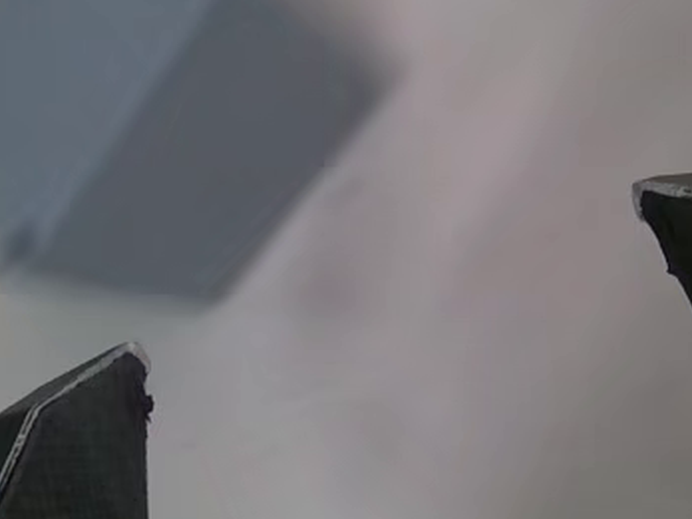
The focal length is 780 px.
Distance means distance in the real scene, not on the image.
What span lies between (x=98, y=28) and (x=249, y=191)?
1.78 inches

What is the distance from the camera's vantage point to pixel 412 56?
175 mm

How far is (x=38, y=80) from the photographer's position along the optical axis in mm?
137

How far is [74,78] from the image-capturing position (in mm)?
133

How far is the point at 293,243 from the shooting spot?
17.5 cm

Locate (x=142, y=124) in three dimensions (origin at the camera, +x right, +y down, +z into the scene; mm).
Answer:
(-35, -23, 131)

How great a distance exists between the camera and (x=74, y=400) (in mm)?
85

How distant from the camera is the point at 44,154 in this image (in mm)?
133

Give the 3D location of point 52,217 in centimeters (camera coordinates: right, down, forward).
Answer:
(-5.0, -0.7, 13.0)

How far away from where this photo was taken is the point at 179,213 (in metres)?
0.15

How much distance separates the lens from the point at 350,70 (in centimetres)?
16.2

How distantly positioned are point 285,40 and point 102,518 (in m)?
0.09

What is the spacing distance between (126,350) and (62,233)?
3.8 cm

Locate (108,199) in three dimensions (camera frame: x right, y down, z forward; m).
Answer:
(-0.042, -0.011, 0.137)

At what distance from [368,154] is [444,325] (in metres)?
0.04

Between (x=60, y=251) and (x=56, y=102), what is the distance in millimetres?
26

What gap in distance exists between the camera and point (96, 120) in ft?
0.43
